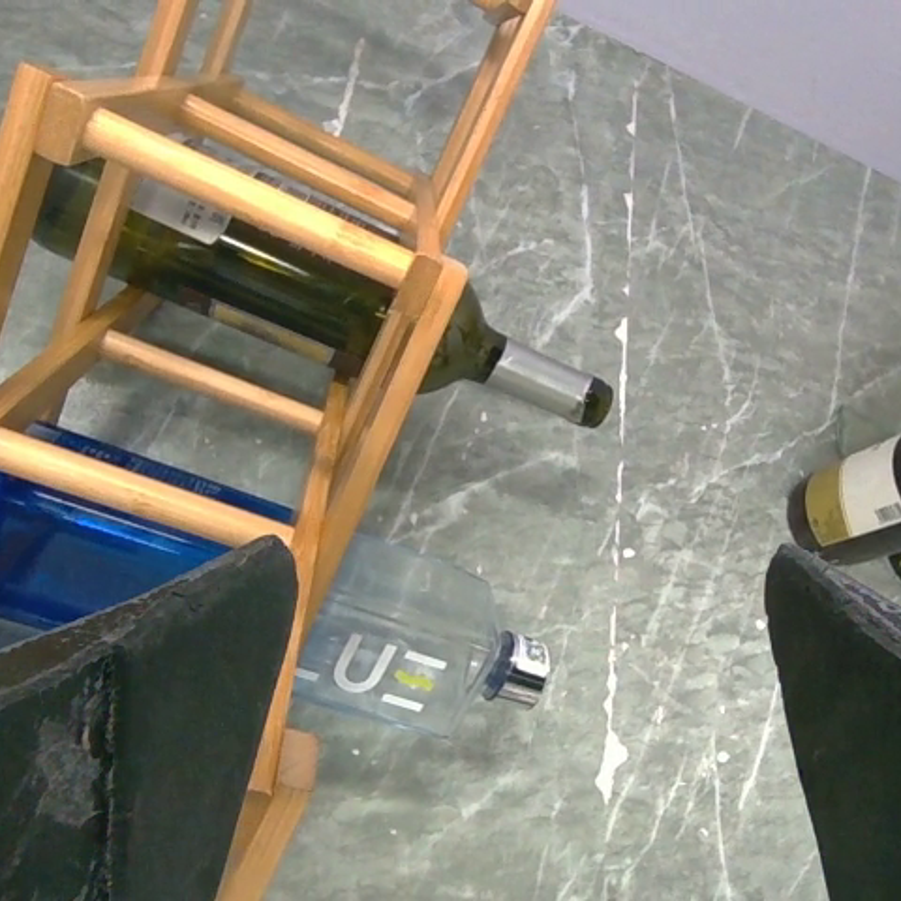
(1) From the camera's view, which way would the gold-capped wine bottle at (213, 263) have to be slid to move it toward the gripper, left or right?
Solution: right
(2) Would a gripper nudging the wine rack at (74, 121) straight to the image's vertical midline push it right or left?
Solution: right
